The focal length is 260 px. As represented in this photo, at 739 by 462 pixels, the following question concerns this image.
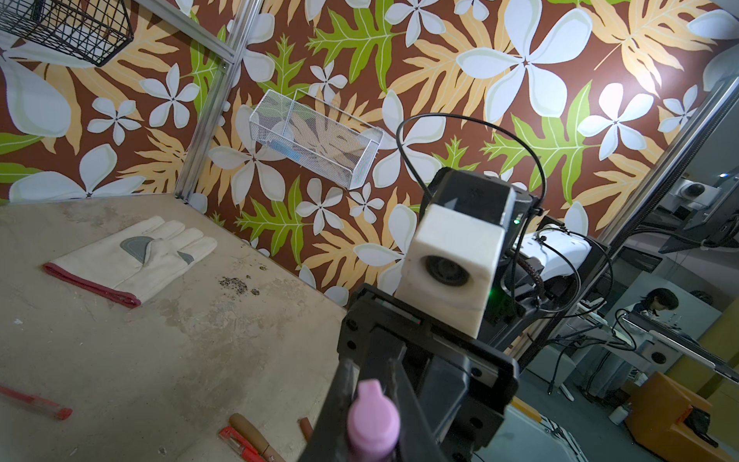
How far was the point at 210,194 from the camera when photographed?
787 millimetres

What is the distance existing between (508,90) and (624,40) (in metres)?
0.232

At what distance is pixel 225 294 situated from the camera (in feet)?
1.682

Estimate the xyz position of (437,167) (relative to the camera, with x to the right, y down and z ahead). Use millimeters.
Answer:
(171, -149, 652)

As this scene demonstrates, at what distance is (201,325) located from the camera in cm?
42.8

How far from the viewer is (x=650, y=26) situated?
0.530 meters

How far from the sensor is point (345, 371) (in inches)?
3.38

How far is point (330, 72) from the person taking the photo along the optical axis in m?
0.658

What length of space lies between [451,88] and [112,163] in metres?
0.779

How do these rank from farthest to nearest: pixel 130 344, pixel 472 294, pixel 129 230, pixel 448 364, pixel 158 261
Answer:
pixel 129 230, pixel 158 261, pixel 130 344, pixel 448 364, pixel 472 294

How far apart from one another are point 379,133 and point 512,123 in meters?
0.313

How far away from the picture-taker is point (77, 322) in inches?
13.18

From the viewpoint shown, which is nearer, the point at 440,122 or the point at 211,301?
the point at 211,301

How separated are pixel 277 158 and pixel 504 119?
58.6 centimetres

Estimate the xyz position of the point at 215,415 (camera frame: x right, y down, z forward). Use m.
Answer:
(-0.194, 0.218, 0.332)

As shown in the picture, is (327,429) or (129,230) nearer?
(327,429)

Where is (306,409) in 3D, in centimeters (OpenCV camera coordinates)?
(-9.7, 25.6, 40.3)

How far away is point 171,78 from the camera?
0.589 meters

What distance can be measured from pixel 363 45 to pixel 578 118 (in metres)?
0.522

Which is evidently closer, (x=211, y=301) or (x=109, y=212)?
(x=211, y=301)

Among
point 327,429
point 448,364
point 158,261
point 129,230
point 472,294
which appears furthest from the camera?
point 129,230

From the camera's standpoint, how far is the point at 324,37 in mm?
647

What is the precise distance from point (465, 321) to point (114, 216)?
2.265 ft
